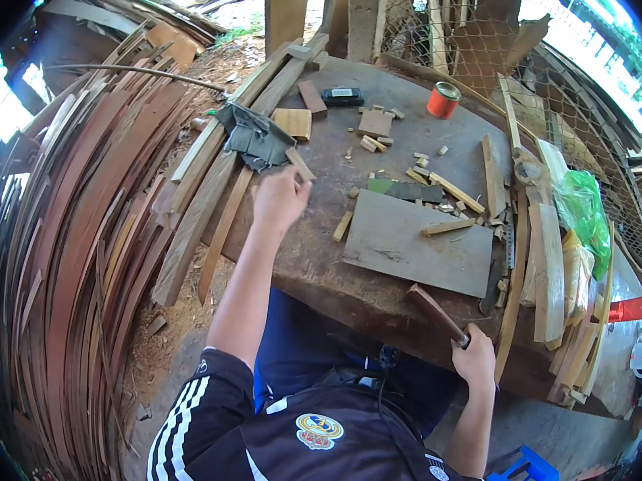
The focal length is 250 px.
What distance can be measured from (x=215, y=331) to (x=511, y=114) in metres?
1.00

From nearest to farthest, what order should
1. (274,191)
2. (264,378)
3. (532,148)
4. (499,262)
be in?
(274,191), (499,262), (264,378), (532,148)

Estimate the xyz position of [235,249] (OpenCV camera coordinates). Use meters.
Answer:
(-0.171, 0.018, 0.477)

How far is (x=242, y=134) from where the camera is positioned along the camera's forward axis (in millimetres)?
503

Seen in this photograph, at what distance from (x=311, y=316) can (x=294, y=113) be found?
0.51 m

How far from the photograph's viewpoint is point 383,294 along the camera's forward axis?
0.45 meters

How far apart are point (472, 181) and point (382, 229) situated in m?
0.29

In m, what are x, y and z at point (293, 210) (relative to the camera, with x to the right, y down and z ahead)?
(-0.045, -0.050, 0.404)

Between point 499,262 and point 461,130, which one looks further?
point 461,130

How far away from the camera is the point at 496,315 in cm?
41.7

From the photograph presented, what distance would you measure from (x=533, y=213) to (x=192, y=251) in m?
0.73

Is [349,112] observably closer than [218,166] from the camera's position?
No

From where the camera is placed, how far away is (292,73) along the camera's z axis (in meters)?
0.57

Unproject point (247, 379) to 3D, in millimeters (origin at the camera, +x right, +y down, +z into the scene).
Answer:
(-112, 209, 322)

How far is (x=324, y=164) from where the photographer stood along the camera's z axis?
0.53 metres

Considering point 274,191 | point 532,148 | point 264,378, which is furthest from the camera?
point 532,148

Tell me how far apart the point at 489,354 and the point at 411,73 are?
2.984ft

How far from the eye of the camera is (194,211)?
466mm

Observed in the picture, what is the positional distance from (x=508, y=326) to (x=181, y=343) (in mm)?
1451

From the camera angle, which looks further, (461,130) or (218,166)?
(461,130)

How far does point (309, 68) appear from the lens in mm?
605

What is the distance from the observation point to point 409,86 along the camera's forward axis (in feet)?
1.93

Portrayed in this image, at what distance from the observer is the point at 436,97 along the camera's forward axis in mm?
510
